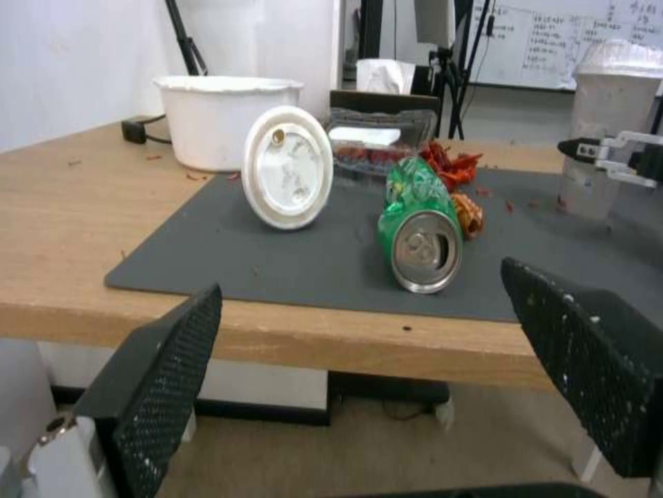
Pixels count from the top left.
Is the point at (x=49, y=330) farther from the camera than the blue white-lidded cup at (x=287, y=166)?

no

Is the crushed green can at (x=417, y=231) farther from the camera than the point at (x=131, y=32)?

no

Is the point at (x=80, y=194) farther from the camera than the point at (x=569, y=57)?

no

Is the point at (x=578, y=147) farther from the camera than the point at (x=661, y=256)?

yes

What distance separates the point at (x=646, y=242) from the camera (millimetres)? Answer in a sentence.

From the look of it, the point at (x=646, y=242) is 368 mm from the camera.

